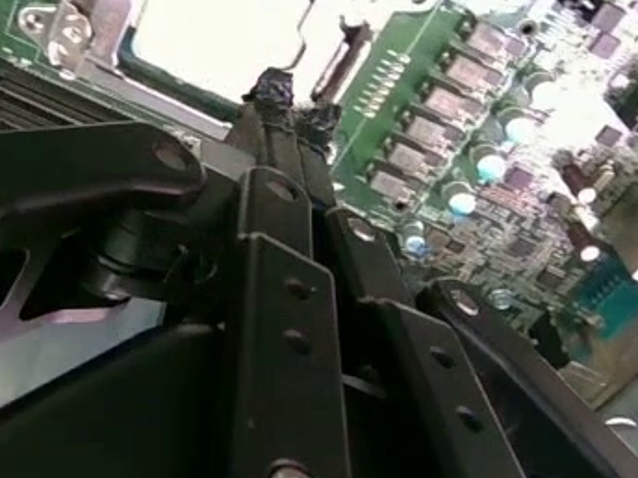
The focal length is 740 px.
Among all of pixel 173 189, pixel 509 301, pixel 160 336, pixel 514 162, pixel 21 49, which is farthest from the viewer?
pixel 509 301

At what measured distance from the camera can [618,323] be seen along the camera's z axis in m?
0.257

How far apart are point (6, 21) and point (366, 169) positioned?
117 millimetres

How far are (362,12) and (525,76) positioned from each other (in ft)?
0.171

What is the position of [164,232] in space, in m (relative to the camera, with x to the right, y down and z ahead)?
(-0.023, -0.001, 0.107)

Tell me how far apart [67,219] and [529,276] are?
0.196 m

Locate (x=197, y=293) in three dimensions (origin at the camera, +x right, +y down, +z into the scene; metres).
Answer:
(-0.018, 0.008, 0.107)

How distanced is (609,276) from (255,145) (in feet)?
0.515

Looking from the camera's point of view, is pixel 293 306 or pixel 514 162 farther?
pixel 514 162

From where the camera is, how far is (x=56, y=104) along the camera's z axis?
0.213 meters

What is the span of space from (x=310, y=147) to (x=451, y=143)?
88mm

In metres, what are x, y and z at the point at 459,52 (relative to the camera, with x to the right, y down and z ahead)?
(0.039, -0.052, 0.209)

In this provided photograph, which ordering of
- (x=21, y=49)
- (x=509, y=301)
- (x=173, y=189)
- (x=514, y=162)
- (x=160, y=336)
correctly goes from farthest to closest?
(x=509, y=301) → (x=514, y=162) → (x=21, y=49) → (x=173, y=189) → (x=160, y=336)

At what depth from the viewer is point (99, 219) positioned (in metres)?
0.101

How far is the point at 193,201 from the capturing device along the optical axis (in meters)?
0.112

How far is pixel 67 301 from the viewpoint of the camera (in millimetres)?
102

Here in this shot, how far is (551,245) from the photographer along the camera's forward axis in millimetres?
252

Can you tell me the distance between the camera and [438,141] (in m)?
0.227

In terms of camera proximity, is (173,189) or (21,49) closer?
(173,189)

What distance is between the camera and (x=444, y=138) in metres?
0.227

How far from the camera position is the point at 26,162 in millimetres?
90

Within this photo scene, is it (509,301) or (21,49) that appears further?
(509,301)
